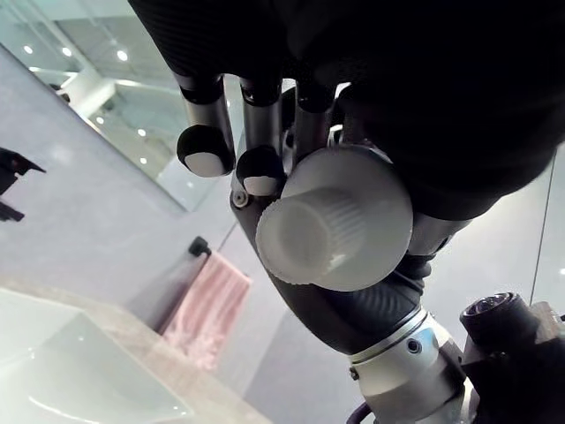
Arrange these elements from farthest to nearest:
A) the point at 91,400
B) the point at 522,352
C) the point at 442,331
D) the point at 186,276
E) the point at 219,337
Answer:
the point at 219,337
the point at 186,276
the point at 91,400
the point at 442,331
the point at 522,352

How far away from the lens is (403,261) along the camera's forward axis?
13.6 centimetres

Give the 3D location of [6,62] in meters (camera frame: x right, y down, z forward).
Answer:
(-0.415, -0.231, 0.381)

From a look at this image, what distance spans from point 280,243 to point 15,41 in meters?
0.567

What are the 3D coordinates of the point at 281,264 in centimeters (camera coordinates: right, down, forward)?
(-0.3, 1.4, 8.4)

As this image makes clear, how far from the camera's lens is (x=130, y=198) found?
597 mm

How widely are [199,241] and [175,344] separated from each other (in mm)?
308

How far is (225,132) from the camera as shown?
11.6cm

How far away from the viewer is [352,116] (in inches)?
3.02

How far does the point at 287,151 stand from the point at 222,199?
2.398 feet

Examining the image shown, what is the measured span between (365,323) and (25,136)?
0.577 m

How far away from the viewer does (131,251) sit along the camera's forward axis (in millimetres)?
627

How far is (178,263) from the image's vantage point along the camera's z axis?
76.9 centimetres

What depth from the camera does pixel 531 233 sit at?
1034 mm

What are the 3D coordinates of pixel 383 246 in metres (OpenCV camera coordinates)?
(0.031, 0.009, 0.088)

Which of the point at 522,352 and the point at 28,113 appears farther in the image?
the point at 28,113

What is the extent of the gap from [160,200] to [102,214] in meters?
0.132

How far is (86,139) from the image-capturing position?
19.56 inches

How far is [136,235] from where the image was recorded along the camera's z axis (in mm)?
628

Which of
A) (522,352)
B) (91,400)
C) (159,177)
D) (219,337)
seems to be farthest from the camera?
(219,337)

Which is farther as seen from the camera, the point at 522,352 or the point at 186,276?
the point at 186,276

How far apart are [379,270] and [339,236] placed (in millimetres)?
24

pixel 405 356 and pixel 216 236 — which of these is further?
pixel 216 236
